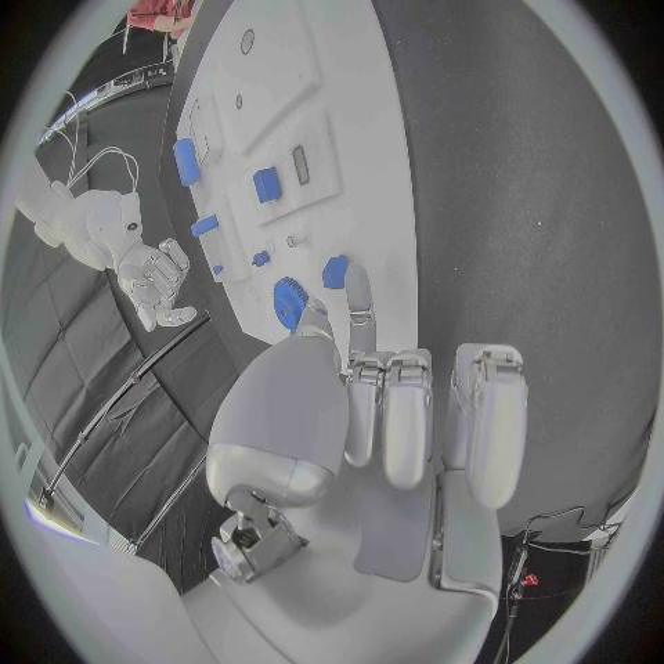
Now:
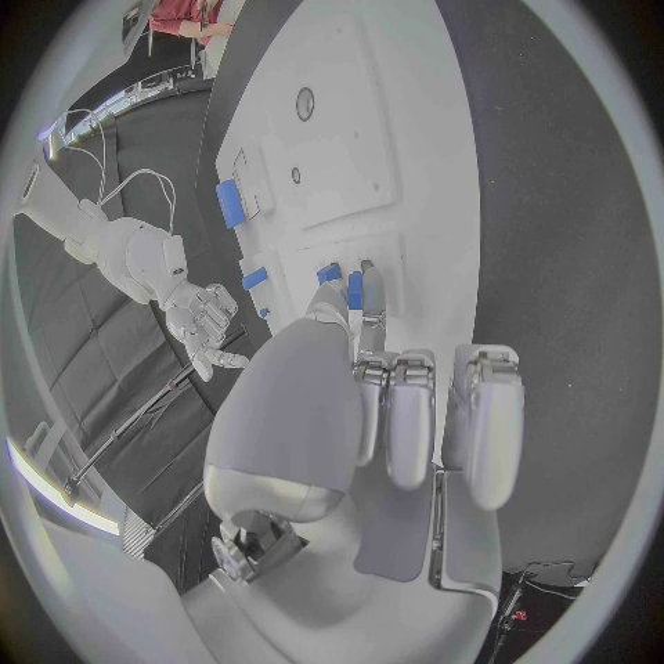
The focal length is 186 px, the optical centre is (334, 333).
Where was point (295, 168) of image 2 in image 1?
[238, 95]
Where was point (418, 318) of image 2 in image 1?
[353, 194]
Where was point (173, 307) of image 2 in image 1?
[126, 265]
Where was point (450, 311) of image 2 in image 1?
[382, 170]
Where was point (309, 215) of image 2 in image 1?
[249, 133]
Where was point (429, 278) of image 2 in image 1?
[356, 143]
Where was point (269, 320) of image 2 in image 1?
[224, 281]
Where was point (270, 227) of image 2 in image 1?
[220, 171]
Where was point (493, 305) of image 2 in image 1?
[426, 149]
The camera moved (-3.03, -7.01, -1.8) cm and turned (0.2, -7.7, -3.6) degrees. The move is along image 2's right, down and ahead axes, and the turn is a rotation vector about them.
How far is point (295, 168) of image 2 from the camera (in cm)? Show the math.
In image 1: (238, 95)
Lens distortion: too large to triangulate
Depth by eye ≈ 14.0 cm
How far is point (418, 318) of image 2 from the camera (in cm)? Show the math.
In image 1: (353, 194)
Lens distortion: too large to triangulate
Depth by eye ≈ 13.6 cm
